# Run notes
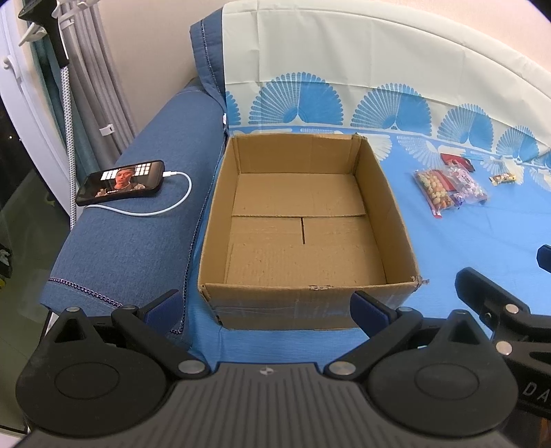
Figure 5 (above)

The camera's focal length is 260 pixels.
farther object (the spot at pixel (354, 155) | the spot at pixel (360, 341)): The spot at pixel (354, 155)
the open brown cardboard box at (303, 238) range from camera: 46 cm
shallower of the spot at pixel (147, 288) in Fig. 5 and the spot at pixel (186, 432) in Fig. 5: The spot at pixel (186, 432) in Fig. 5
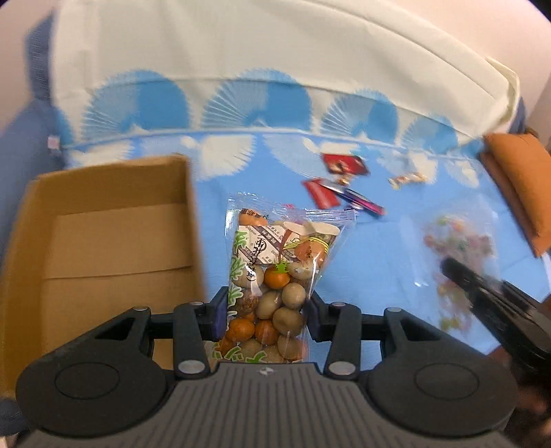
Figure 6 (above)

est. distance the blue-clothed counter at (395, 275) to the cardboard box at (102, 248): 54 cm
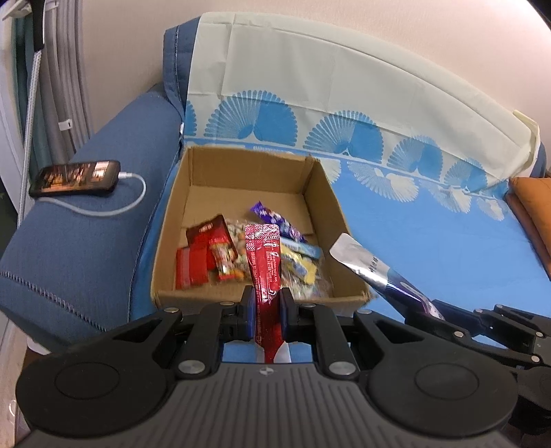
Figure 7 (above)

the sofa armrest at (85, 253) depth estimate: 27 cm
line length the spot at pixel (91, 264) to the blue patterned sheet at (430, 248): 74 cm
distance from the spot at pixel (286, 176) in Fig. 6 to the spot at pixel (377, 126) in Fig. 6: 35 cm
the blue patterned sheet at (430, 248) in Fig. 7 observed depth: 59 cm
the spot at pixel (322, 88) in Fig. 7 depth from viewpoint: 65 cm
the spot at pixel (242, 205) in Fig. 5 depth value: 51 cm
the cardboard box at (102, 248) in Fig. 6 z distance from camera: 36 cm
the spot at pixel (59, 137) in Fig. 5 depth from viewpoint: 69 cm
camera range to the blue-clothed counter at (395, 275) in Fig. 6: 46 cm
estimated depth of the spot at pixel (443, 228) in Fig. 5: 48 cm
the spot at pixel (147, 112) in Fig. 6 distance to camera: 50 cm
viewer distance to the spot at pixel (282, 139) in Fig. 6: 61 cm
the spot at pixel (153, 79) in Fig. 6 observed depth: 45 cm
